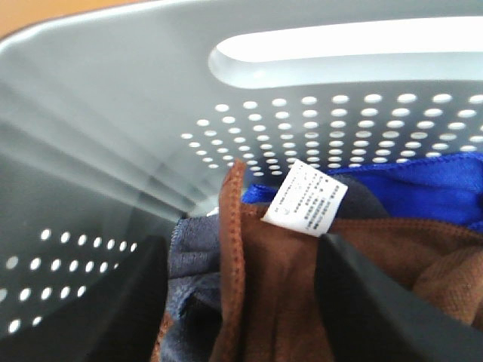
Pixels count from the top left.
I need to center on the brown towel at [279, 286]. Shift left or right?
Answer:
Right, as far as I can tell.
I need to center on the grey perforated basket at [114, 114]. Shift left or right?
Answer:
Left, as far as I can tell.
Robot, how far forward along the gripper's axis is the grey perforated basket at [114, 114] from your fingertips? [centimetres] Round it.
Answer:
3 centimetres forward.
